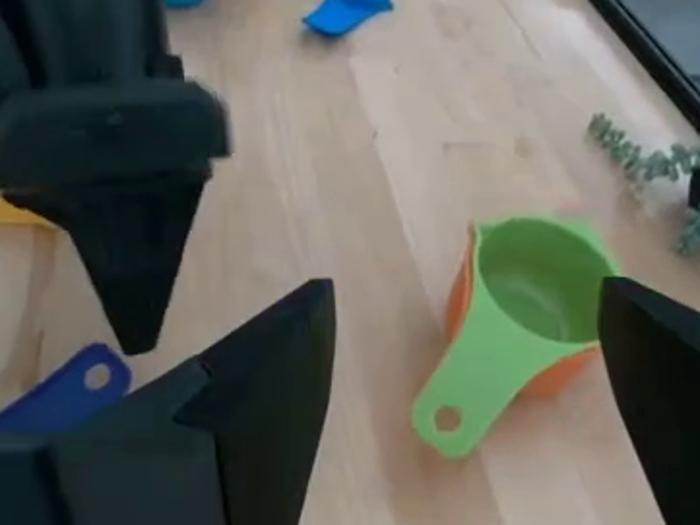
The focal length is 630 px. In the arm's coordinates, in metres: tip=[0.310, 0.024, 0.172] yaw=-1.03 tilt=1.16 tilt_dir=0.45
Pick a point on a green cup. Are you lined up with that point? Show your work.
Green cup: at (528, 299)
Where the gripper would land if it went straight down: below the picture
Error right in the picture ≈ 0.089 m
Error up in the picture ≈ 0.133 m
Picture right, in the arm's axes = (cos(yaw), sin(yaw)) = (cos(-1.03), sin(-1.03)) = (0.515, -0.857)
Picture up, in the arm's axes = (-sin(yaw), cos(yaw)) = (0.857, 0.515)
Move = error right * picture right + error up * picture up = 0.089 * (0.515, -0.857) + 0.133 * (0.857, 0.515) = (0.160, -0.008) m
Target = tip + move = (0.310, 0.024) + (0.160, -0.008) = (0.470, 0.016) m
Length of the move = sqrt(0.160^2 + (-0.008)^2) = 0.160 m
Lined up (within 0.02 m)? 0.160 >= 0.02, so no
